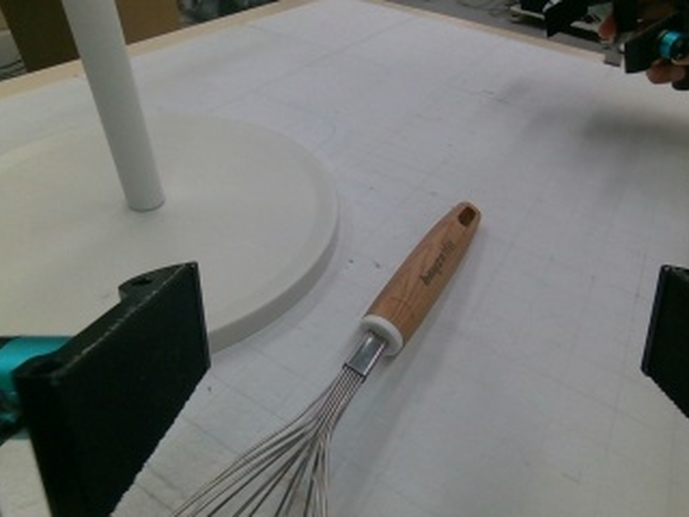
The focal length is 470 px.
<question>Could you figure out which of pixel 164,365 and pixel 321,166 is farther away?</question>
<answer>Pixel 321,166.</answer>
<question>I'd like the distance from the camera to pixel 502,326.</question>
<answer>22.3 cm.</answer>
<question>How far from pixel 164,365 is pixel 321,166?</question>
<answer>23.8 cm.</answer>
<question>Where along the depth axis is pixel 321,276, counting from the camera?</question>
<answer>24.3 cm.</answer>
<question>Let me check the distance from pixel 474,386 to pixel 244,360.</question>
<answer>9.9 cm.</answer>
